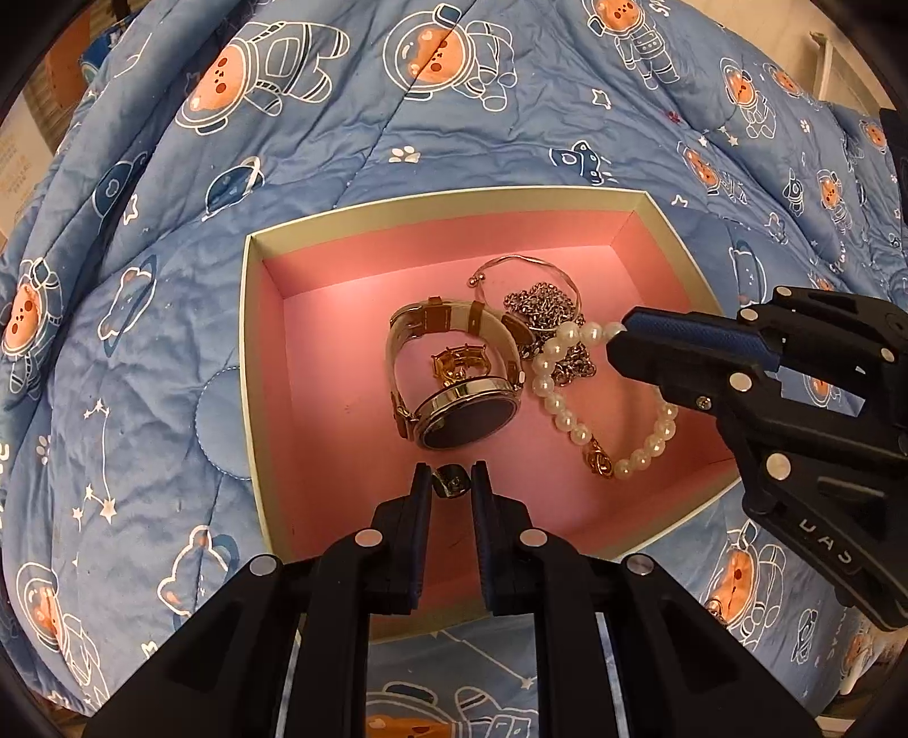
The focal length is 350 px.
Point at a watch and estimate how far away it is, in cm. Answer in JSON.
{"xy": [468, 408], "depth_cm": 11.5}
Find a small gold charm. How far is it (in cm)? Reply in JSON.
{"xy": [597, 460], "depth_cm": 14.7}
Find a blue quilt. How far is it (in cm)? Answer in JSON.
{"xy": [572, 108], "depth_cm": 21.4}
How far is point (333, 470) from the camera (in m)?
0.135
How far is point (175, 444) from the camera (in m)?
0.125
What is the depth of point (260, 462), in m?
0.090
